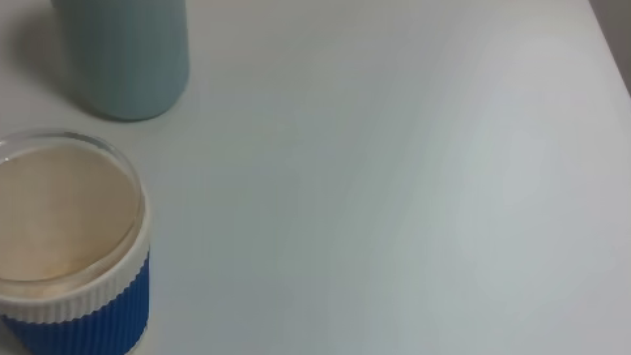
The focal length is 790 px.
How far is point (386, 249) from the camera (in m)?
0.419
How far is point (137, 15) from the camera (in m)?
0.384
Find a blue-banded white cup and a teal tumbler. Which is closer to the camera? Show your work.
Blue-banded white cup: pixel (52, 257), depth ≈ 33.5 cm
Teal tumbler: pixel (116, 17), depth ≈ 38.1 cm
Comparison: 33.5 < 38.1
Closer to the camera: blue-banded white cup
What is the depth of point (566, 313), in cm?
40.8
